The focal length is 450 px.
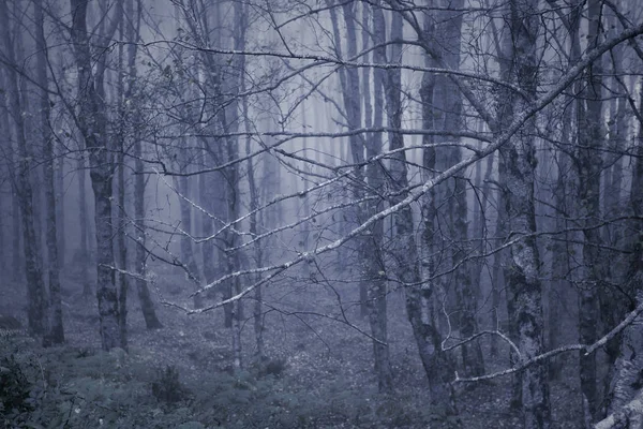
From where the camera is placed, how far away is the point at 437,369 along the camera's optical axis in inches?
327

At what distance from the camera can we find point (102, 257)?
9703 mm

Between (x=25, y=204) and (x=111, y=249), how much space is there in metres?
5.86

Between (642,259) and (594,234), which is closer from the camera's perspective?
(642,259)

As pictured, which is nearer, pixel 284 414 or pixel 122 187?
pixel 284 414

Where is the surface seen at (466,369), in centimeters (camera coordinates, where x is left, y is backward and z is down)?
(-370, -1147, 394)

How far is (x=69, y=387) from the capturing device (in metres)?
5.77

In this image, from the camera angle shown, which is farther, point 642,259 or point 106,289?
point 106,289

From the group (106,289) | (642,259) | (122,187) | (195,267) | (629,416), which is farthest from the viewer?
(195,267)

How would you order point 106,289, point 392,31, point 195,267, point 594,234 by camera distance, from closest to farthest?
1. point 594,234
2. point 106,289
3. point 392,31
4. point 195,267

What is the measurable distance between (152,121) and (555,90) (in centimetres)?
430

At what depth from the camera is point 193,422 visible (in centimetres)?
586

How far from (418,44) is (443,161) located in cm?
634

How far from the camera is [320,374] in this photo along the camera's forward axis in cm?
1309

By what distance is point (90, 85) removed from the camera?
27.8 feet

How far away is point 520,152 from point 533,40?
1.40m

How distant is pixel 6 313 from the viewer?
15984 mm

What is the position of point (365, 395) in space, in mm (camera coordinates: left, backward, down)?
(-925, -9375, 3756)

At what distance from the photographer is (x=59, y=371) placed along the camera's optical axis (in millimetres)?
7754

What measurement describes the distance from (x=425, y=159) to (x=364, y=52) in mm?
3187

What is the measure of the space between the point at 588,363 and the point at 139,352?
33.4 ft

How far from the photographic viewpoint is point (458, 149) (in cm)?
1203

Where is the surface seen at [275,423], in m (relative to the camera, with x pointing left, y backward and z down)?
(0.79, -7.77, 3.59)
